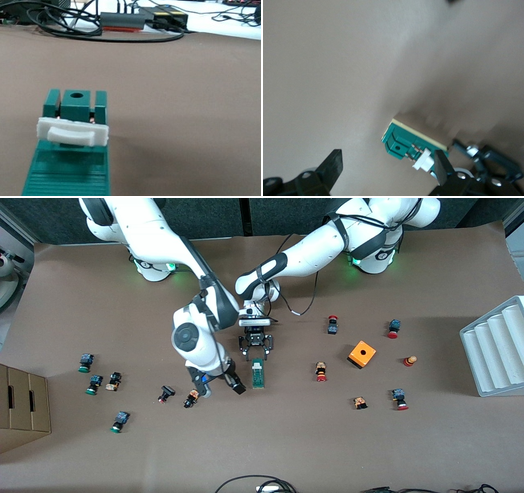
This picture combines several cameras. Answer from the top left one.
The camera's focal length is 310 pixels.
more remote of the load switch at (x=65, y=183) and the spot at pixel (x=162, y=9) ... the spot at pixel (x=162, y=9)
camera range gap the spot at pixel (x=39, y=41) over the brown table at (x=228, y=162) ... 29.2 cm
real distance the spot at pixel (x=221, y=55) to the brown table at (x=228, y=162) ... 31.4 cm
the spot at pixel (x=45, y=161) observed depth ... 16.6 cm
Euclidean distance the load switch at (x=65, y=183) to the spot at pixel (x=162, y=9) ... 71.4 cm
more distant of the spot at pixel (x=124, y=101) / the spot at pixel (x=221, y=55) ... the spot at pixel (x=221, y=55)
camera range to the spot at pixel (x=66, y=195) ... 14.3 cm
